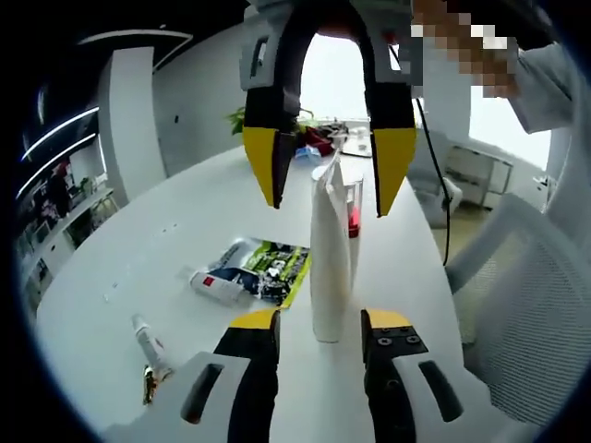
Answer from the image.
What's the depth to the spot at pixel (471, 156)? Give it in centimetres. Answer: about 159.5 cm
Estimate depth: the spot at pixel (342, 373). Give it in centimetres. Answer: about 15.7 cm
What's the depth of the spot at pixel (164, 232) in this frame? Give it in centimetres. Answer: about 38.5 cm
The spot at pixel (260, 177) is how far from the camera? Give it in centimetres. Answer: about 10.6 cm
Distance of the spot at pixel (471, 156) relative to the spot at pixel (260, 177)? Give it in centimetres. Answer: about 247.4 cm
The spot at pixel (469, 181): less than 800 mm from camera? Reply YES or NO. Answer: NO
